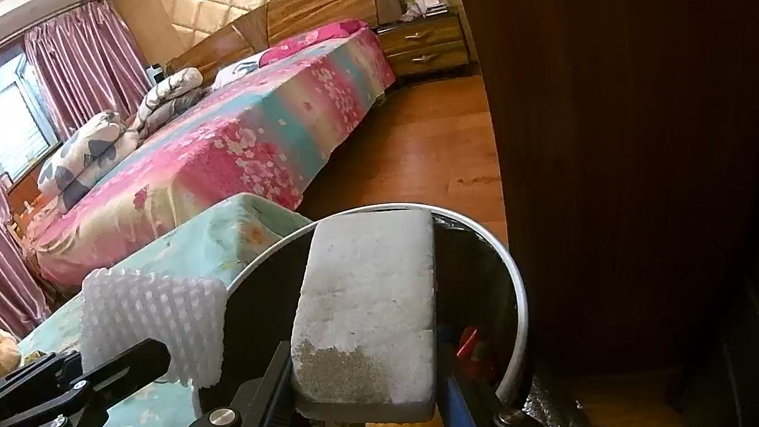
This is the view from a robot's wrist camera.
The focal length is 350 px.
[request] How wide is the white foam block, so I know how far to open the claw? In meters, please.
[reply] 0.044m
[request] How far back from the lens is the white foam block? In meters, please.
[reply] 0.108m
